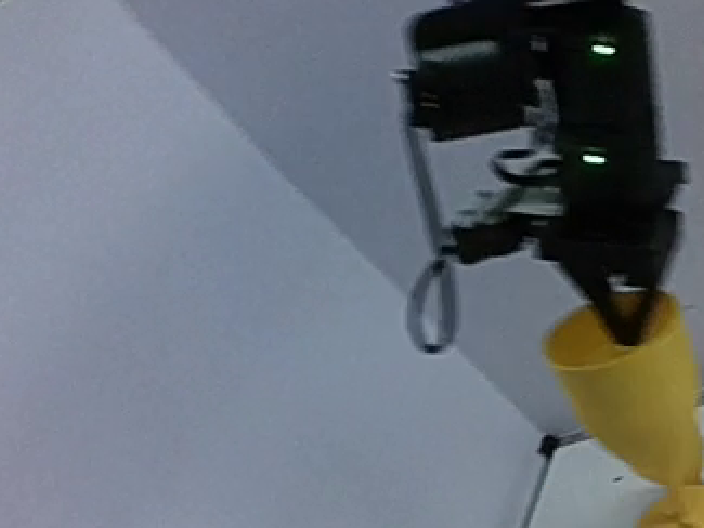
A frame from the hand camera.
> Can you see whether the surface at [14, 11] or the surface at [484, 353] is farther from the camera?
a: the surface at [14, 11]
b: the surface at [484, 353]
b
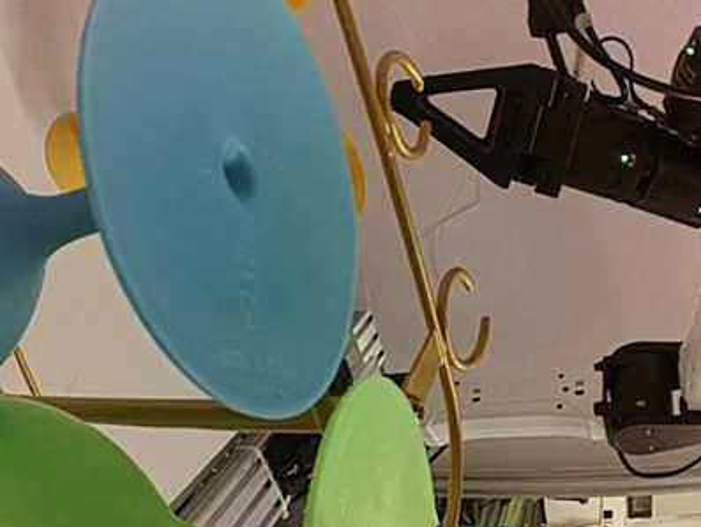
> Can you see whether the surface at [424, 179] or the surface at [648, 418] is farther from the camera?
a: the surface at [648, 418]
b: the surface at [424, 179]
b
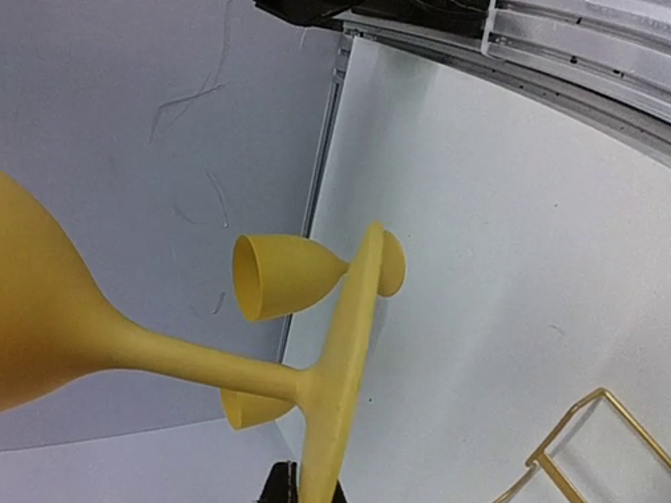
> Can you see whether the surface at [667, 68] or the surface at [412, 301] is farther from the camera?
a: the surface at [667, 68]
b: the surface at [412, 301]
b
